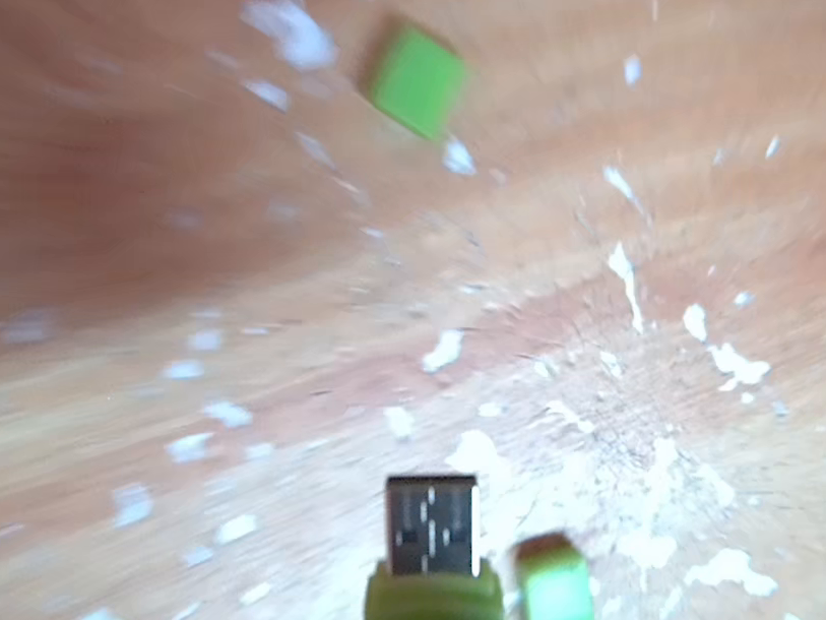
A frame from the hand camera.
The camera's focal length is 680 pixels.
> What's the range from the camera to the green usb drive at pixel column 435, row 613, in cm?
I'd estimate 8.6 cm.
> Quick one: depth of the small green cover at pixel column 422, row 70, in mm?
Around 156 mm.
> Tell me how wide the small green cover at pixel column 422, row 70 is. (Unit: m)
The small green cover at pixel column 422, row 70: about 0.019 m.
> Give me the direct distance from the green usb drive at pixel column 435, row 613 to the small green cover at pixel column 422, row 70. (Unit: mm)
Roughly 111 mm.
